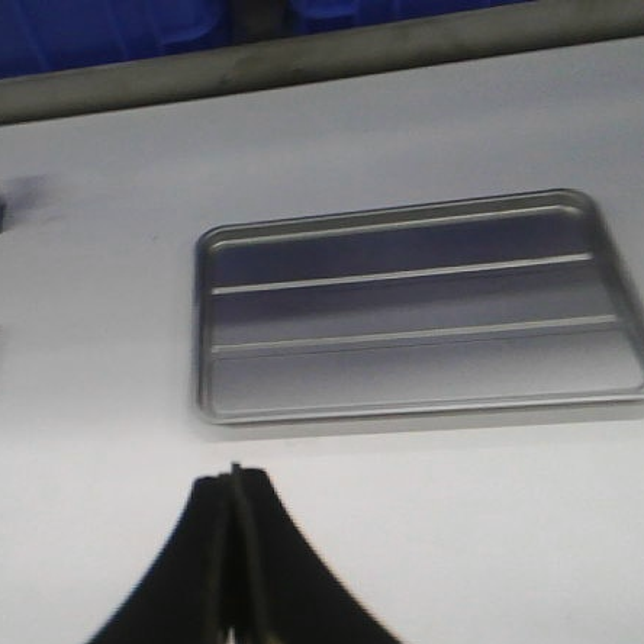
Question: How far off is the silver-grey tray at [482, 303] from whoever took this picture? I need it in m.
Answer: The depth is 0.39 m.

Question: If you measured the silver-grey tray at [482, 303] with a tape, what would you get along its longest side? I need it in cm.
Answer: Around 23 cm, longest side.

